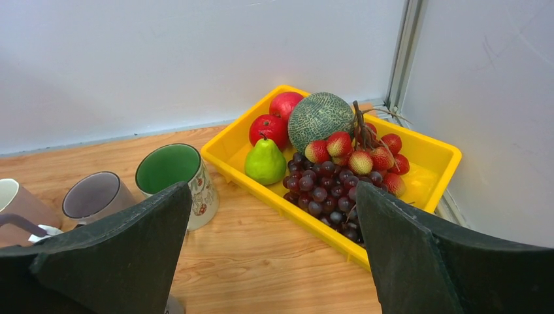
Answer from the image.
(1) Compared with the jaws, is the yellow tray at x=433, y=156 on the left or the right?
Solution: Right.
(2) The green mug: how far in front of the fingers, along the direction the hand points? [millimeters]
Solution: 206 mm.
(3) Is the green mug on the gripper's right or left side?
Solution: Left.
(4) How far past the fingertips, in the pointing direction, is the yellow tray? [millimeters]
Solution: 215 mm.
